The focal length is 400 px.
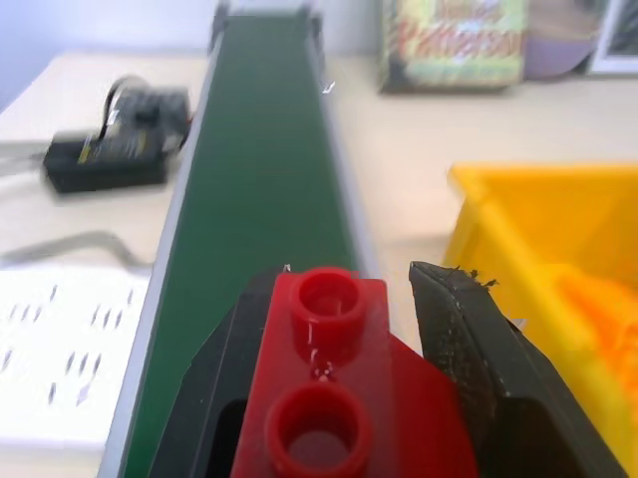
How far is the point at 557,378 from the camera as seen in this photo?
6.4 cm

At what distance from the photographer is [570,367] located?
0.134 meters

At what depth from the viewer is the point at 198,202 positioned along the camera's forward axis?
0.200 metres

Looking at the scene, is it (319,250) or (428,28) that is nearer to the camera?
(319,250)

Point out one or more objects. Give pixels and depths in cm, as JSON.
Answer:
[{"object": "red block", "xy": [325, 387], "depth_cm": 5.7}]

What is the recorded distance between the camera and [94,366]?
0.183 meters

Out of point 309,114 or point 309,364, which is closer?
point 309,364

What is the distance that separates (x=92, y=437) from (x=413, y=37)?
476 mm

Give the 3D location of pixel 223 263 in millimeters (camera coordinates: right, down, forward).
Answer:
(-41, 10, 169)

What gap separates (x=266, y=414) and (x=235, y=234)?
13.2 cm

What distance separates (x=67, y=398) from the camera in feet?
0.562

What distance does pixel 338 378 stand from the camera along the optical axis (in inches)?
2.41

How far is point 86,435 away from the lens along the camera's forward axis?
0.161 meters

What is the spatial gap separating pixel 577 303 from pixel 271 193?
17.8cm

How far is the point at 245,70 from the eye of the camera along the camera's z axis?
0.338 meters

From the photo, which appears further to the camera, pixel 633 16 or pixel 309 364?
pixel 633 16

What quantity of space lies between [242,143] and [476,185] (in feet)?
0.456

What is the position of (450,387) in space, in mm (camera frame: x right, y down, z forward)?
(25, 27, 73)
